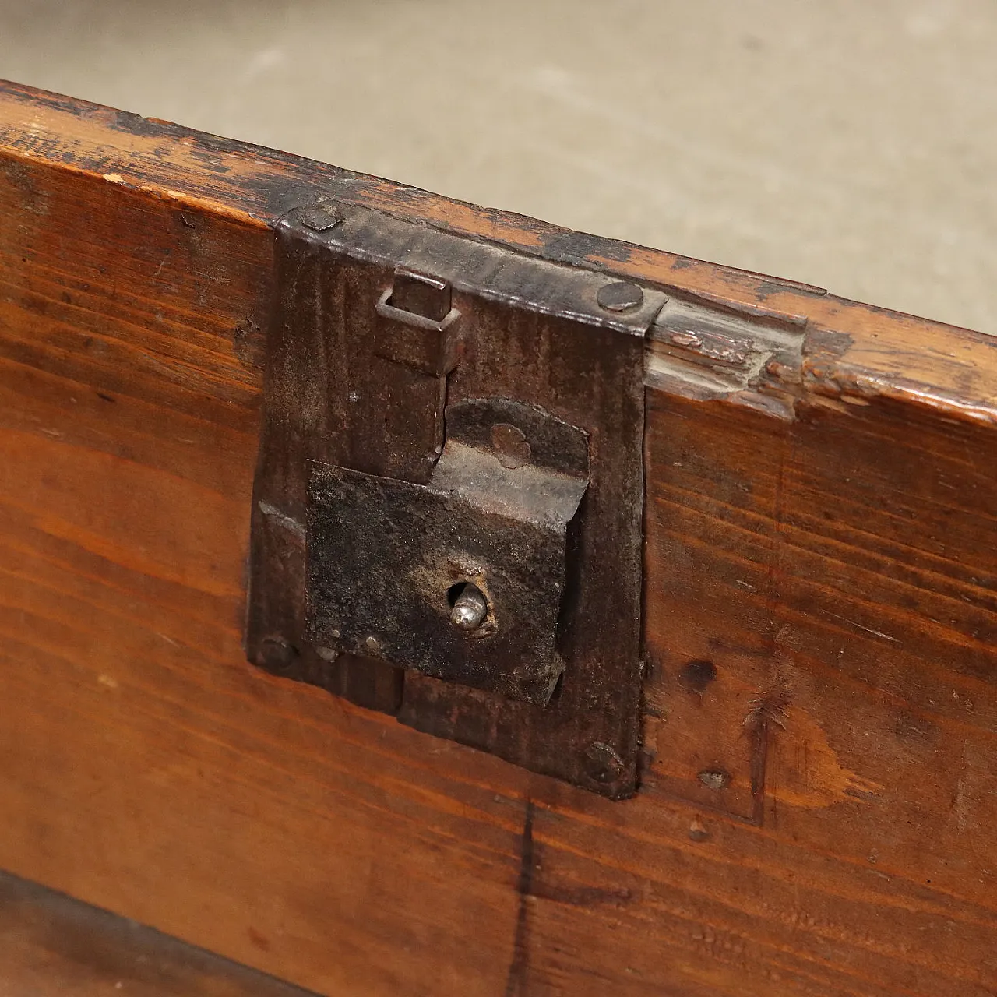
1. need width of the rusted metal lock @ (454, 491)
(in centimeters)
About 10.5 cm, judging by the image.
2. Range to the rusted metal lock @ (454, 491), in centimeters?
I'd say 59.9 cm.
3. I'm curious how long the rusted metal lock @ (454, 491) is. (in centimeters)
Looks like 15.0 cm.
